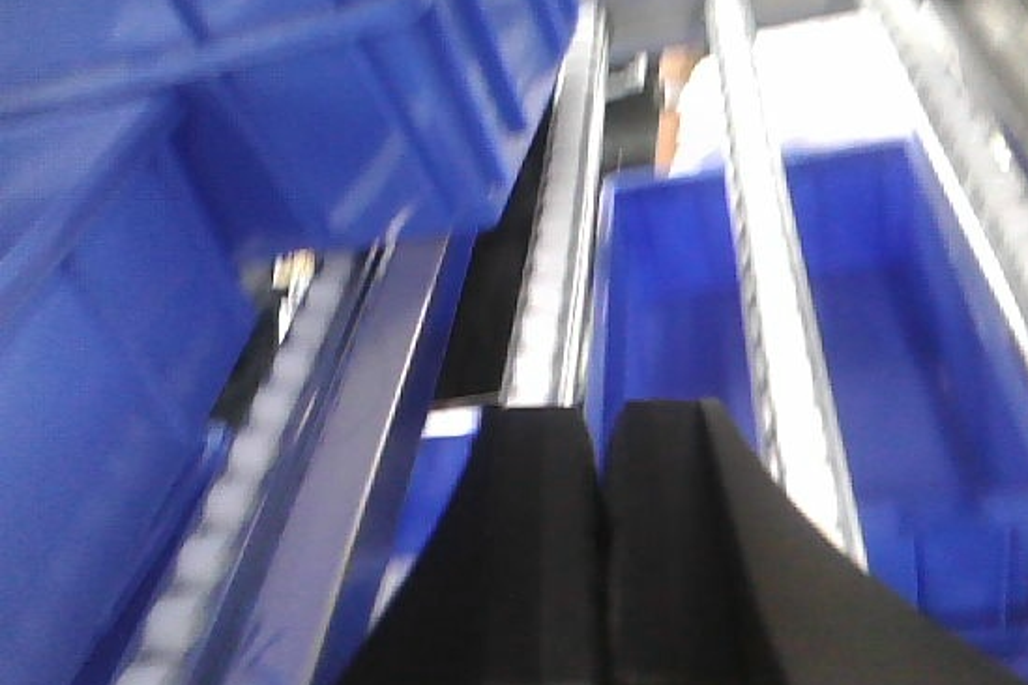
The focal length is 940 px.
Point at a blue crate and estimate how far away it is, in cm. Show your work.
Pixel: (126, 313)
Opposite edges: (126, 105), (126, 596)
Apparent span = 596 - 105 = 491 px
True span ≈ 27.1 cm
Depth = focal length * true span / apparent span = 940 * 27.1 / 491 = 51.9 cm
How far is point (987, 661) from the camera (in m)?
0.07
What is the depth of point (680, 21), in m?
0.99
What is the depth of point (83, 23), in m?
0.56
